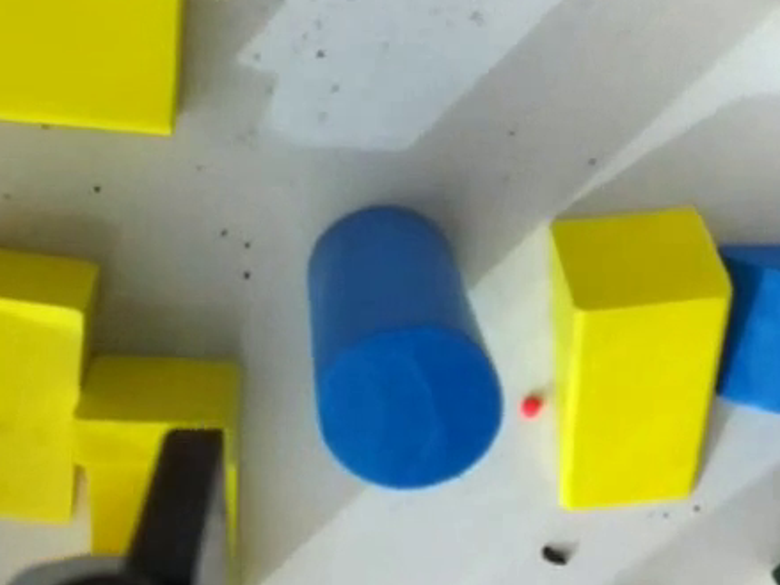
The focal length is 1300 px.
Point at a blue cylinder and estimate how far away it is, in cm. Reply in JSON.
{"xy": [409, 381], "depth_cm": 20.2}
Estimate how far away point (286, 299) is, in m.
0.260
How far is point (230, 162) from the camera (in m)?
0.249
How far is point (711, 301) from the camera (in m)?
0.238
